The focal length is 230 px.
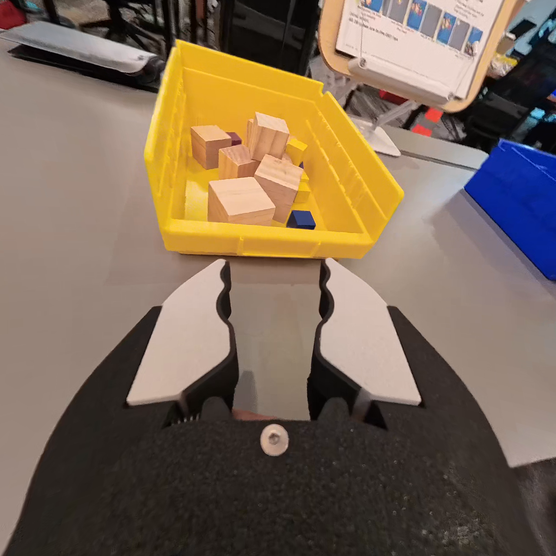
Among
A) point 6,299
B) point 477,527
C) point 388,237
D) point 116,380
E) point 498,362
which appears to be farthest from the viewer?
point 388,237

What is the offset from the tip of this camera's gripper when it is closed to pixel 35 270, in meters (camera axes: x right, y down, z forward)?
(-0.197, 0.003, 0.047)

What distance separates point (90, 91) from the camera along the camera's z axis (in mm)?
369

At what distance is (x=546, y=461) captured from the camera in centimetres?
20.9

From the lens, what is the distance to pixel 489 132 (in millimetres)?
2334

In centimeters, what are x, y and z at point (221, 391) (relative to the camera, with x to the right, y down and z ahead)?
(-1.7, 3.5, 7.2)

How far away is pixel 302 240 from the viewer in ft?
0.729

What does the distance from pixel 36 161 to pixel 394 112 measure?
647 millimetres

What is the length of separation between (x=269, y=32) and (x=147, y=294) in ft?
5.839

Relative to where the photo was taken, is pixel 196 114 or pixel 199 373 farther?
pixel 196 114

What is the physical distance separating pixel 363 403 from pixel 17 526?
0.073 m

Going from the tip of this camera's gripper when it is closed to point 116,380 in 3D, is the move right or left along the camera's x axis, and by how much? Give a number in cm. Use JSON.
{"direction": "left", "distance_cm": 4.3}

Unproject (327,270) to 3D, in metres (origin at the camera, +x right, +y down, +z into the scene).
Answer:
(0.024, -0.004, 0.114)

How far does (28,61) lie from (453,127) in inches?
182.44

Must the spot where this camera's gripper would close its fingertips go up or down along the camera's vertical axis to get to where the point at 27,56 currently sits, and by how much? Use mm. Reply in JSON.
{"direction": "up", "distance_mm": 339}

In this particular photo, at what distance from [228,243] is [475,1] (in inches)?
23.83

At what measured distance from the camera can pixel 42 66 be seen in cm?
37.5

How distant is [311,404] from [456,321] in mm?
218

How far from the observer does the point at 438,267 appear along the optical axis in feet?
1.102

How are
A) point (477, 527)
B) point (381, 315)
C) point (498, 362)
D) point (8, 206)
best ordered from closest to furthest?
point (477, 527) → point (381, 315) → point (8, 206) → point (498, 362)

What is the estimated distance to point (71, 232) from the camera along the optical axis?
0.219 m

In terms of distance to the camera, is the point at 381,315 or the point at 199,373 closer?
the point at 199,373

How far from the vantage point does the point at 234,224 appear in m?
0.207

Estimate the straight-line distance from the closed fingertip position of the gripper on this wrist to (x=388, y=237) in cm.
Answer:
26.8

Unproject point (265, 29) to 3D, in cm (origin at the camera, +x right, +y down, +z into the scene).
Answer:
(-6.9, -138.6, 130.2)

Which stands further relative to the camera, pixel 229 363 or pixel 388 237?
pixel 388 237

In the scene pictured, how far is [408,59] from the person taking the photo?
1.326 ft
